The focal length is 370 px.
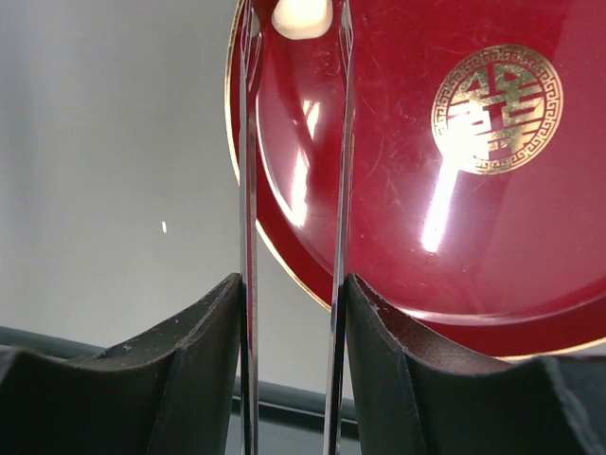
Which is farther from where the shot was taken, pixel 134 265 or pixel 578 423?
pixel 134 265

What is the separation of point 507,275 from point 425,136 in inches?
4.24

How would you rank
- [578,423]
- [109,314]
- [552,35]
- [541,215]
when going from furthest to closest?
[109,314] > [541,215] > [552,35] > [578,423]

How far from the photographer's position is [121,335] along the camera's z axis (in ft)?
1.002

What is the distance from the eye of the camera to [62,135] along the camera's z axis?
254 mm

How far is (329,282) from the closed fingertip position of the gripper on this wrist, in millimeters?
105

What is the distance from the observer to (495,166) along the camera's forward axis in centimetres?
22.0

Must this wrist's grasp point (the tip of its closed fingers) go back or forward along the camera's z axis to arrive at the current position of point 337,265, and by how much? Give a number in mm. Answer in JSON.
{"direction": "forward", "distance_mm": 96}

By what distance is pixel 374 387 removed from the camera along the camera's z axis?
9.0 cm

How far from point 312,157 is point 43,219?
0.695 feet

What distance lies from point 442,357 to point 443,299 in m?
0.195

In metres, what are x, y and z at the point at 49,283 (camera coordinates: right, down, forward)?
(-0.206, 0.043, 0.298)

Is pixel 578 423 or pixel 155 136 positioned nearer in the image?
pixel 578 423

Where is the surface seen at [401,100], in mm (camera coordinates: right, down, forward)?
(58, -76, 215)

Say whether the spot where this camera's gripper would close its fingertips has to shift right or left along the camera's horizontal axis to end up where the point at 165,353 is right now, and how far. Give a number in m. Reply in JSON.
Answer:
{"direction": "left", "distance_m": 0.023}

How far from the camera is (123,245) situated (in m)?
0.276

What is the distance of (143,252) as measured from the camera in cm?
27.6

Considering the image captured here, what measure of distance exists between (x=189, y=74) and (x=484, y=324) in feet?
0.834

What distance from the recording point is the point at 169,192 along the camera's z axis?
0.257m

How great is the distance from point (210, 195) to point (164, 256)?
62mm

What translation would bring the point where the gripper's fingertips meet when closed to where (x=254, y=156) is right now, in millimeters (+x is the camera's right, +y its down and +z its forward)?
(-27, -66, 82)

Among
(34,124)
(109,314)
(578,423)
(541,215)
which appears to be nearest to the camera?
(578,423)

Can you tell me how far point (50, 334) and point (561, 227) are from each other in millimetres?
398

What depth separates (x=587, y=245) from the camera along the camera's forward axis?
0.229 meters

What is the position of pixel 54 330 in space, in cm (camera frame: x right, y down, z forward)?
(-21.2, 8.5, 31.4)

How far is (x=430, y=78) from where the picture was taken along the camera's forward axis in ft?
0.686
